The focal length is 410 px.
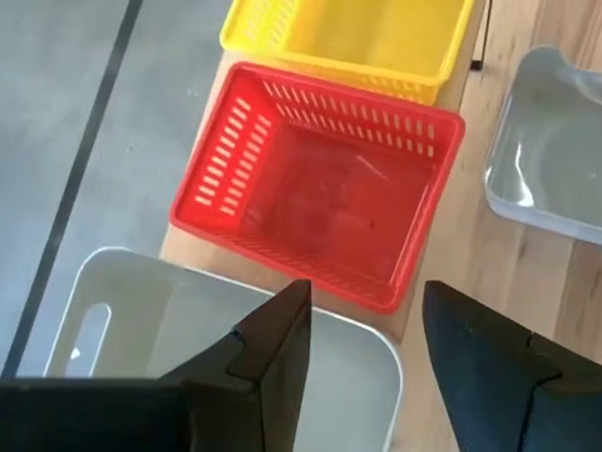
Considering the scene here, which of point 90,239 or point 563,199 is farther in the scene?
point 90,239

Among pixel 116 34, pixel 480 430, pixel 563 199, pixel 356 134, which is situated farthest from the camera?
pixel 116 34

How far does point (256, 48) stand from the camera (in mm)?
296

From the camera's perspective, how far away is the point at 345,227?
285 millimetres

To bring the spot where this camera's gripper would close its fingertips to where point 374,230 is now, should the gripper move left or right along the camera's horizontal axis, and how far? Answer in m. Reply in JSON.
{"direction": "right", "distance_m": 0.030}

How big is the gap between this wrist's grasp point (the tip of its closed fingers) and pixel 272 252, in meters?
0.152

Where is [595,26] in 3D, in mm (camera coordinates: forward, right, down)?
(375, 291, -198)

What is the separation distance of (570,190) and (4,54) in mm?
2418

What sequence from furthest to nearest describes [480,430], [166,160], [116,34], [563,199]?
[116,34] > [166,160] > [563,199] > [480,430]

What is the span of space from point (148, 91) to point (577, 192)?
1.623m

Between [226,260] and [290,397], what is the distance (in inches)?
9.72

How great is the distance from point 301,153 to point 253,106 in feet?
0.158

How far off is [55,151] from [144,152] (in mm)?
454

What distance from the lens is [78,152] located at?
5.638ft

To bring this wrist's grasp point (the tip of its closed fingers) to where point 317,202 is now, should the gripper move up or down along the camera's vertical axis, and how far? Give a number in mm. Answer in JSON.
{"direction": "up", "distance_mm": 37}

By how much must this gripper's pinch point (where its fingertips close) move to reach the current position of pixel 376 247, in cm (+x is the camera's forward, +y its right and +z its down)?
(16.4, 3.2, -0.5)

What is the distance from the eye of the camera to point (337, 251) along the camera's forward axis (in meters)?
0.283

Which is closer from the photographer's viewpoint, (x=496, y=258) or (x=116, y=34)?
(x=496, y=258)

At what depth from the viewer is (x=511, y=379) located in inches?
2.44

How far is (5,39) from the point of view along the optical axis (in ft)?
6.593

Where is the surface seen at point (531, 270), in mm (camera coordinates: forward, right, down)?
(359, 215, 42)

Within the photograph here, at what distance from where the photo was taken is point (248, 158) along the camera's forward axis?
0.985ft

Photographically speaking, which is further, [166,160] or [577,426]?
[166,160]

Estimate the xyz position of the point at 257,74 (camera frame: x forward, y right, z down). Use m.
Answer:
(0.262, -0.027, -0.096)

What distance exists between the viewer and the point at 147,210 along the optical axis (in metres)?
1.541

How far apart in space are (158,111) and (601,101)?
1.535 meters

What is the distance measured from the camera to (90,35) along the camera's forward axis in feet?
5.966
